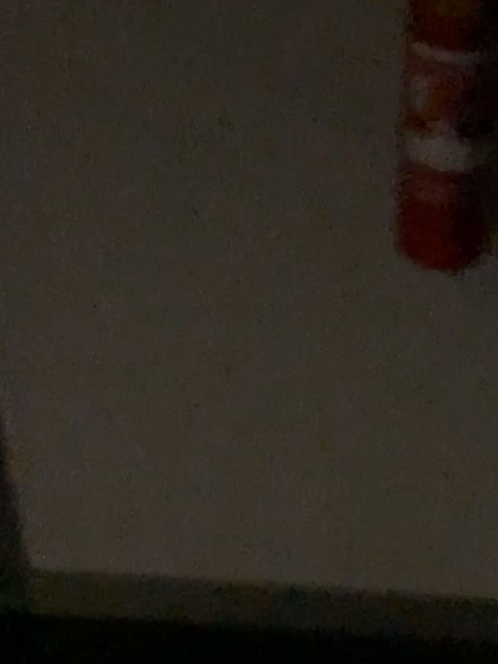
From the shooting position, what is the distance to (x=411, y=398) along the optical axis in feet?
5.45

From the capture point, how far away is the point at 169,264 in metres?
1.58

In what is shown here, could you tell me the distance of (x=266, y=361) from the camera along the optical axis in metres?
1.66

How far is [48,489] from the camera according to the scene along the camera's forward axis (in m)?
1.83

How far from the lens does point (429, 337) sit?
1602 millimetres

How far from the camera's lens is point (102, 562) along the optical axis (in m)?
1.91

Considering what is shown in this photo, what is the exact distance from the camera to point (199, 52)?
1.41 metres

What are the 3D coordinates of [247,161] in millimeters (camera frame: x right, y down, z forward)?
(-1, -191, 1480)

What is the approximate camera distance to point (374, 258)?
1544 millimetres

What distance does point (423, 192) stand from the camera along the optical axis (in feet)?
4.52
